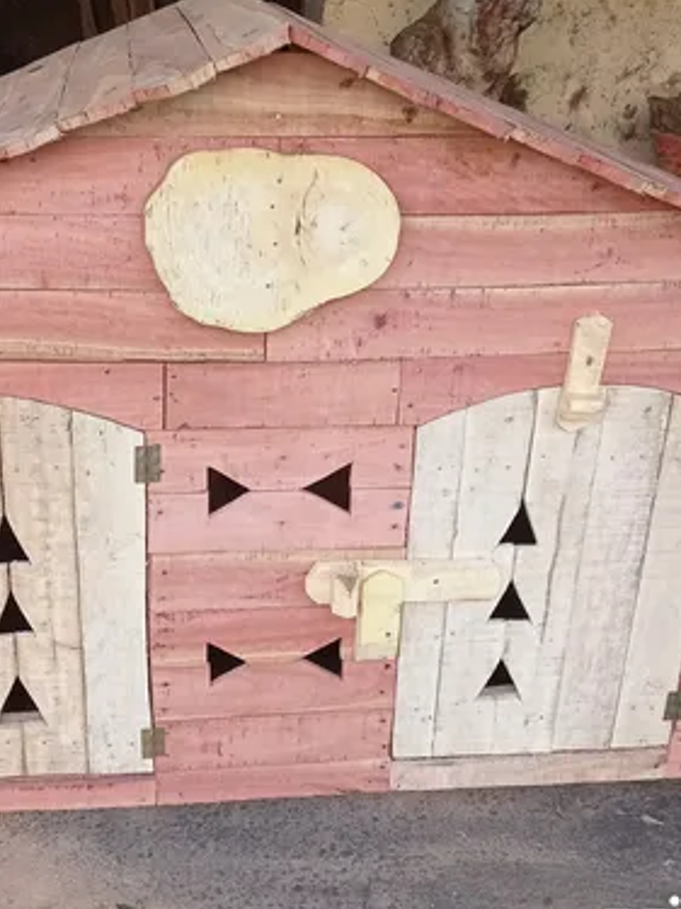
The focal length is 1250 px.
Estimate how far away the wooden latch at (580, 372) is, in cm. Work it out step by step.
Edge pixels: (599, 314), (575, 429)
Physical span ≈ 15.2 cm
Span in the image = √((599 - 575)² + (429 - 314)²) = 117 px
Depth = focal length · physical span / span in the image = 1250 · 15.2 / 117 = 162.4 cm
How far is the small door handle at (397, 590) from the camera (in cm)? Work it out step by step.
Edge pixels: (303, 585), (506, 585)
Physical span ≈ 28.3 cm
Span in the image = 506 - 303 = 203 px
Depth = focal length · physical span / span in the image = 1250 · 28.3 / 203 = 174.3 cm
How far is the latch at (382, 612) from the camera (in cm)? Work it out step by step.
Edge pixels: (304, 586), (504, 586)
Physical span ≈ 28.1 cm
Span in the image = 504 - 304 = 200 px
Depth = focal length · physical span / span in the image = 1250 · 28.1 / 200 = 175.6 cm
